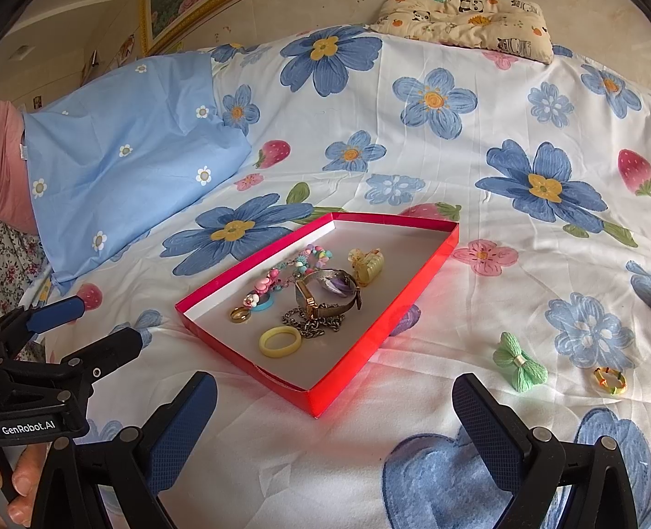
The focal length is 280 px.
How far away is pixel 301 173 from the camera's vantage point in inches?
25.00

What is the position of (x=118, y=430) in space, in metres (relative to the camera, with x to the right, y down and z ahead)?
(-0.168, 0.126, 0.151)

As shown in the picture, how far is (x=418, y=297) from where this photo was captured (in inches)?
10.12

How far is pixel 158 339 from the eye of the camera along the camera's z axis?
0.23 meters

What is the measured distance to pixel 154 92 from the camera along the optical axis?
26.57 inches

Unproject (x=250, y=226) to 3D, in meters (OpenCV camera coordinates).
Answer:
(-0.134, -0.069, 0.495)

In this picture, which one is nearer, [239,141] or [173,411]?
[173,411]

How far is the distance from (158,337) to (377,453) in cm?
22.0

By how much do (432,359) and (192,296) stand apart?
258mm

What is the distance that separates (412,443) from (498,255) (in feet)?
0.84

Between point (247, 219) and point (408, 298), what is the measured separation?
38.7 cm

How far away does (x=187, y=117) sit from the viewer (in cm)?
75.0

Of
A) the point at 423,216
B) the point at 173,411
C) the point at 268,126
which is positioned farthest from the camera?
the point at 268,126

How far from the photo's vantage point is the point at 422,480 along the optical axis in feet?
0.34

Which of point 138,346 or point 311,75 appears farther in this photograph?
point 311,75

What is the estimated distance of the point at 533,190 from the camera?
42.8 cm

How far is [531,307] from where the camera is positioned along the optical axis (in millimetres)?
214

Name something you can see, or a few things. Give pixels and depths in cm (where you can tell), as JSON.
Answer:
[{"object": "small yellow-green ring", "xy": [609, 378]}, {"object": "green bow", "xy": [520, 360], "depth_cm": 14.3}]
